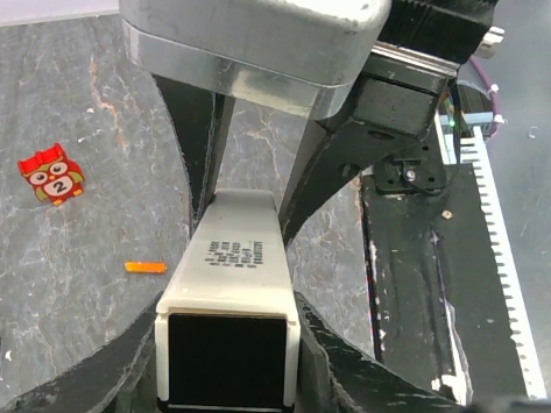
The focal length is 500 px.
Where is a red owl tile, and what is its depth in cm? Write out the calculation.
Pixel: (53, 173)
Edges: (33, 186), (77, 164)
Size in pixels = √((77 − 33)² + (186 − 164)²) = 49 px
True size ≈ 5.2 cm
Distance from the camera = focal length × true size / size in pixels = 500 × 5.2 / 49 = 53.1 cm
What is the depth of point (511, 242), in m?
0.472
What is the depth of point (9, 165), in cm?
61.1
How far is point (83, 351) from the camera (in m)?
0.483
